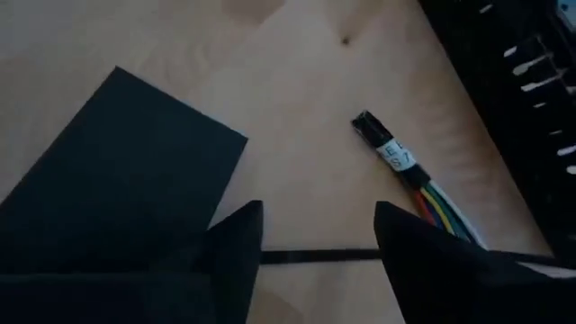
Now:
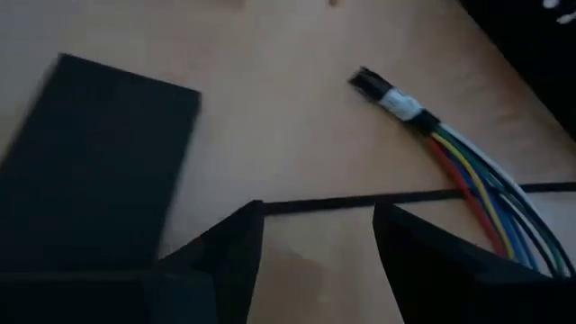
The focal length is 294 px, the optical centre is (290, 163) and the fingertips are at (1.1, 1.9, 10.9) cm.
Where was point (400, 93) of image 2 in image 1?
[399, 144]
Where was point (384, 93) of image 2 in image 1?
[384, 142]
